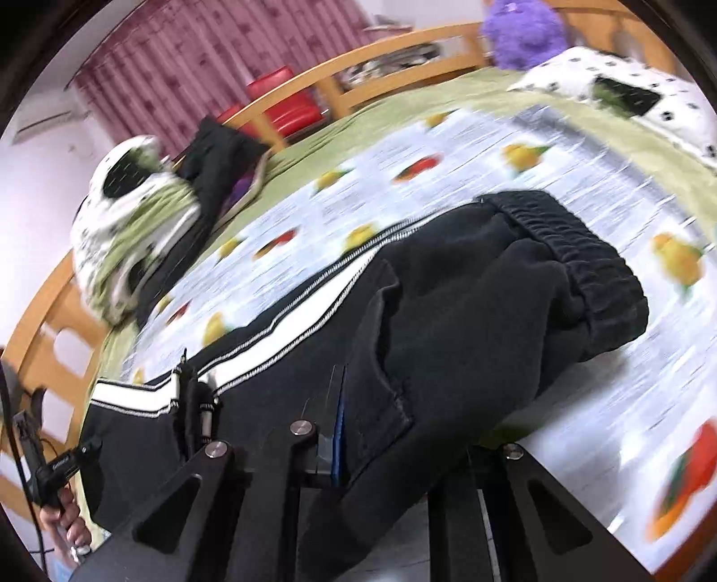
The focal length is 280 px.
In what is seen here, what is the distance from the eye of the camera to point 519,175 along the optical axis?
267 mm

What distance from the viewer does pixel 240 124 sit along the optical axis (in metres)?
0.773

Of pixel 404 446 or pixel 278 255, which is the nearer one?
pixel 404 446

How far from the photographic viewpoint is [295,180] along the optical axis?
2.038 feet

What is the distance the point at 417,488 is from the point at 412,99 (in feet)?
3.255

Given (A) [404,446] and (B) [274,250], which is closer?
(A) [404,446]

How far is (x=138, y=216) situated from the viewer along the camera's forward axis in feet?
1.672

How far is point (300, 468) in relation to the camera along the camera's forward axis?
68mm

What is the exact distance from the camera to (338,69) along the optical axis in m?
0.712

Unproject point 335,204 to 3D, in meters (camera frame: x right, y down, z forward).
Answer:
(-0.044, -0.156, 0.413)

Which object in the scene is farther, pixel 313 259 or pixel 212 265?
pixel 212 265

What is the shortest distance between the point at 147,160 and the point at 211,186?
25.4 cm

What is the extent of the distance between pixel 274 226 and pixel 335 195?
0.126 metres

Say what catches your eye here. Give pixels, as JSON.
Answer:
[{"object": "elastic waistband", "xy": [578, 255]}, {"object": "wooden bed rail", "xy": [403, 49]}, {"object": "purple plush toy", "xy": [524, 32]}, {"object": "spotted pillow", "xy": [628, 93]}, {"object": "pants", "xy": [448, 313]}]

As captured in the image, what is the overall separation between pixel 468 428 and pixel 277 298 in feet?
0.953

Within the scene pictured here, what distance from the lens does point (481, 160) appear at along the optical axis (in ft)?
1.037

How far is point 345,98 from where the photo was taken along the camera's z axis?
80.4 cm

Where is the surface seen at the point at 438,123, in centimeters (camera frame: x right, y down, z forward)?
(14.1, -34.1, 42.7)
